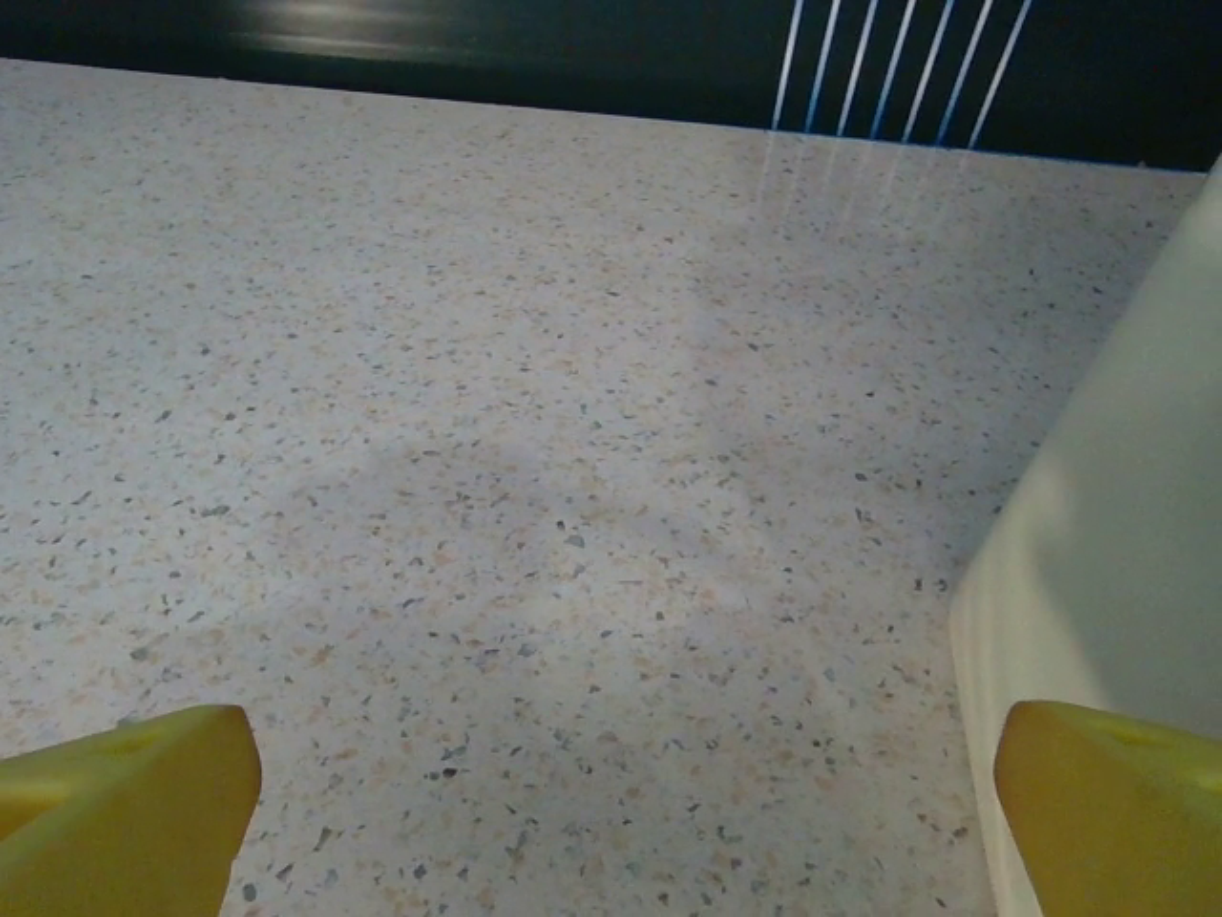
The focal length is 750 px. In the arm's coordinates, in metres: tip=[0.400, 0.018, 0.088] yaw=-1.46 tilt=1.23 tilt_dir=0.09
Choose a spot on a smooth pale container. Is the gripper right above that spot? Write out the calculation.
Smooth pale container: pixel (1108, 574)
Going straight down, the gripper lands at: (599, 908)
Error right in the image: about 0.092 m
Error up in the image: about 0.042 m
Image right, in the arm's axes = (cos(yaw), sin(yaw)) = (cos(-1.46), sin(-1.46)) = (0.111, -0.994)
Image up, in the arm's axes = (-sin(yaw), cos(yaw)) = (0.994, 0.111)
Move = error right * image right + error up * image up = 0.092 * (0.111, -0.994) + 0.042 * (0.994, 0.111) = (0.052, -0.087) m
Goal = tip + move = (0.400, 0.018) + (0.052, -0.087) = (0.452, -0.069) m
Length of the move = sqrt(0.052^2 + (-0.087)^2) = 0.101 m
Lined up (within 0.02 m)? 0.101 >= 0.02, so no
